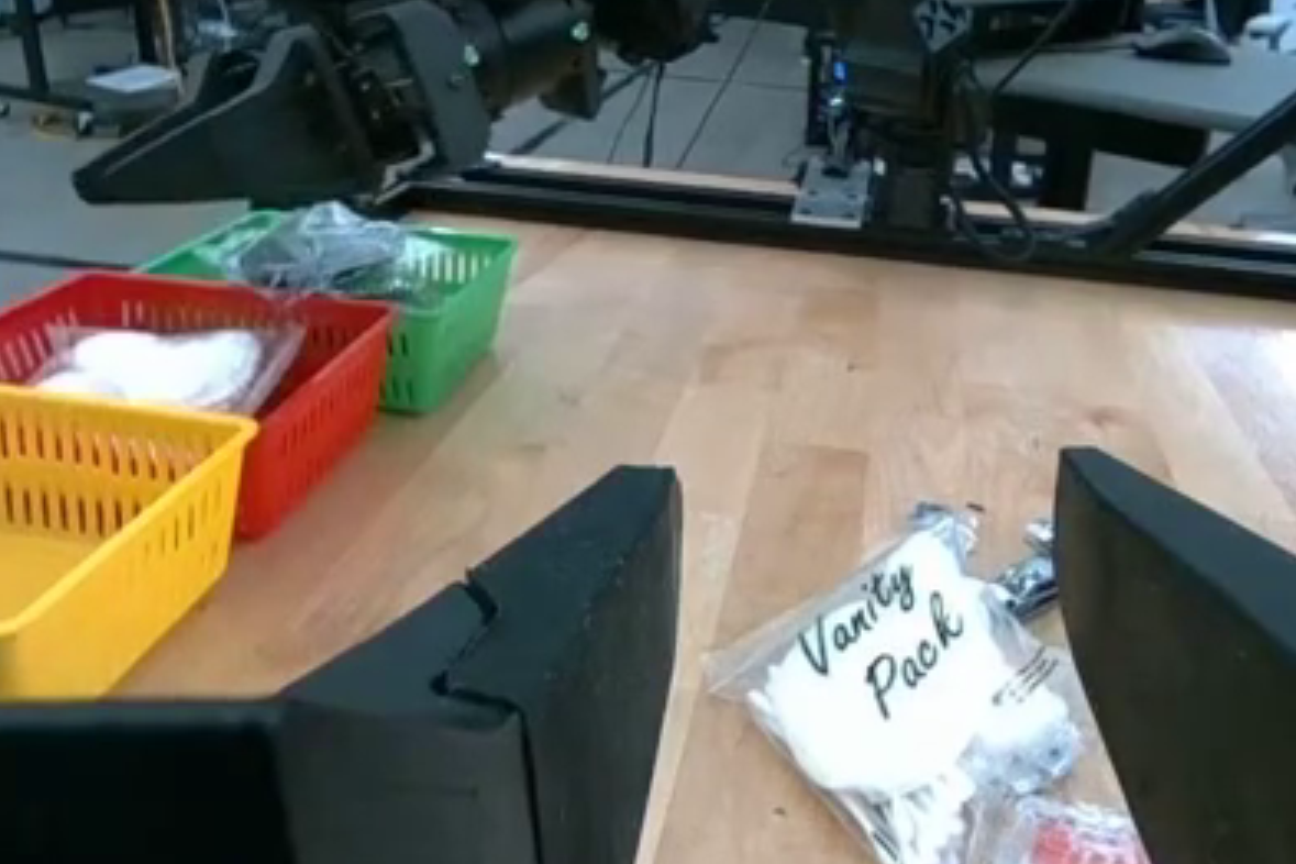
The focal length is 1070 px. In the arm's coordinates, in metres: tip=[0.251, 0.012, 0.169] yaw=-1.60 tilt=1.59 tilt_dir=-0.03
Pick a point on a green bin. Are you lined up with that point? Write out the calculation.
Green bin: pixel (443, 334)
Where the gripper would land if lowered vertically: below the image
Offset right in the image ~ -0.149 m
Offset up in the image ~ 0.354 m
Image right, in the arm's axes = (cos(yaw), sin(yaw)) = (cos(-1.60), sin(-1.60)) = (-0.029, -1.000)
Image up, in the arm's axes = (-sin(yaw), cos(yaw)) = (1.000, -0.029)
Move = offset right * image right + offset up * image up = -0.149 * (-0.029, -1.000) + 0.354 * (1.000, -0.029) = (0.358, 0.139) m
New position = tip + move = (0.251, 0.012) + (0.358, 0.139) = (0.609, 0.151) m
Length of the move = sqrt(0.358**2 + 0.139**2) = 0.384 m
Lined up (within 0.02 m)? 0.384 >= 0.02, so no
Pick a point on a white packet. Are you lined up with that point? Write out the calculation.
White packet: pixel (898, 684)
Where the gripper would land if lowered vertically: below the image
Offset right in the image ~ 0.036 m
Offset up in the image ~ 0.158 m
Image right, in the arm's axes = (cos(yaw), sin(yaw)) = (cos(-1.60), sin(-1.60)) = (-0.029, -1.000)
Image up, in the arm's axes = (-sin(yaw), cos(yaw)) = (1.000, -0.029)
Move = offset right * image right + offset up * image up = 0.036 * (-0.029, -1.000) + 0.158 * (1.000, -0.029) = (0.157, -0.041) m
New position = tip + move = (0.251, 0.012) + (0.157, -0.041) = (0.408, -0.029) m
Length of the move = sqrt(0.157**2 + (-0.041)**2) = 0.162 m
Lined up (within 0.02 m)? 0.162 >= 0.02, so no
